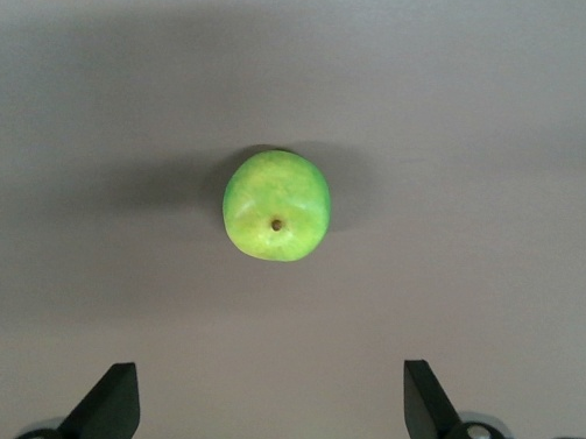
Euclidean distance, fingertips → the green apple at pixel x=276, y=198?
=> 0.162 meters
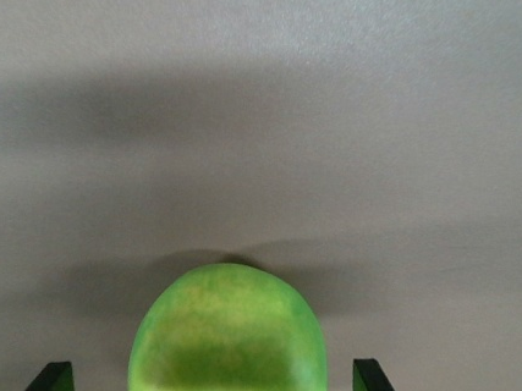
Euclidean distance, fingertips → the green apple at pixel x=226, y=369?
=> 0.006 meters
